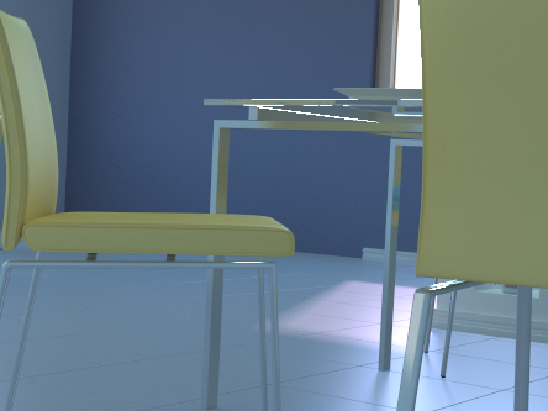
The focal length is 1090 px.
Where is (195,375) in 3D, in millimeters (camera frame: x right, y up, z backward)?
(-174, -379, -2444)

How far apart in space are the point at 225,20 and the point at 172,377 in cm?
468

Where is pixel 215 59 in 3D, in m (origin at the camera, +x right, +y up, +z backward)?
(-0.36, 0.91, -6.89)

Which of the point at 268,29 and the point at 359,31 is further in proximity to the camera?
the point at 268,29

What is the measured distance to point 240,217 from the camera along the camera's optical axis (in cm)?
186

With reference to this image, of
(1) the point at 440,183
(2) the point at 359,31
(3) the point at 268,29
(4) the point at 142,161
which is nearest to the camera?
(1) the point at 440,183

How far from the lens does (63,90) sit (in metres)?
7.68

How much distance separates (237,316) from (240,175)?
10.9ft

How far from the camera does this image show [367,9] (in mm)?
6196

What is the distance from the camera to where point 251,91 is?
671 cm

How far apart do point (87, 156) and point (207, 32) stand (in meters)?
1.32

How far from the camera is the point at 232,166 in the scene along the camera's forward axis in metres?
6.80

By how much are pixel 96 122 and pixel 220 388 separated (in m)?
5.42

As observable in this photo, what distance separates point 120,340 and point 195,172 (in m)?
4.13

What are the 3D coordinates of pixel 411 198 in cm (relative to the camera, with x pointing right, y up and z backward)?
(76, 4, -601)

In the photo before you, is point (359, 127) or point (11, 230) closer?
point (11, 230)

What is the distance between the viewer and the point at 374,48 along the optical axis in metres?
6.21

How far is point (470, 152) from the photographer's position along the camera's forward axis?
1.38m

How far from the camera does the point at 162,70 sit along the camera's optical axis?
717 centimetres

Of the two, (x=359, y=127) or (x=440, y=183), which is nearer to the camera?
(x=440, y=183)

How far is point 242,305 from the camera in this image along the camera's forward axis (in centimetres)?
377

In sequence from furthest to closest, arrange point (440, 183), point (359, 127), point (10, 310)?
point (10, 310) > point (359, 127) > point (440, 183)

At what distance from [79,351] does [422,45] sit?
1.56m
